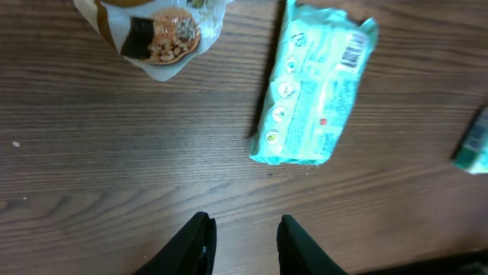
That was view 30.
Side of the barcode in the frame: right.
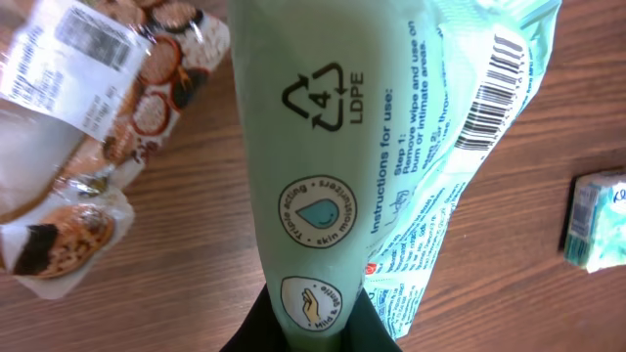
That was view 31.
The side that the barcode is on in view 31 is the left.
